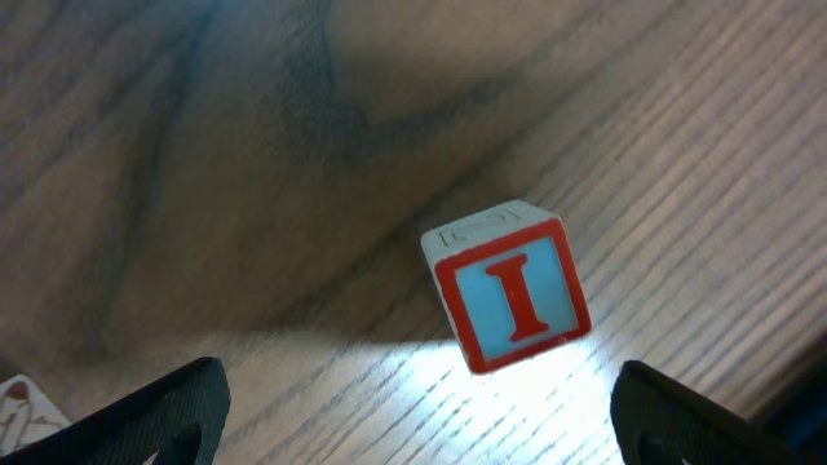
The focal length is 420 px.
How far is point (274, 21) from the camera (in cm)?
10.4
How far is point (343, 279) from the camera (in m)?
0.12
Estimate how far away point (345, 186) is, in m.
0.11
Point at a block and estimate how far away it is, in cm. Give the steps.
Pixel: (498, 253)
Edges: (445, 306), (573, 258)
Apparent span = sqrt((573 - 445)^2 + (306 - 258)^2) = 137 px
Real span ≈ 2.9 cm
Distance from the camera = focal length * real span / apparent span = 420 * 2.9 / 137 = 8.9 cm
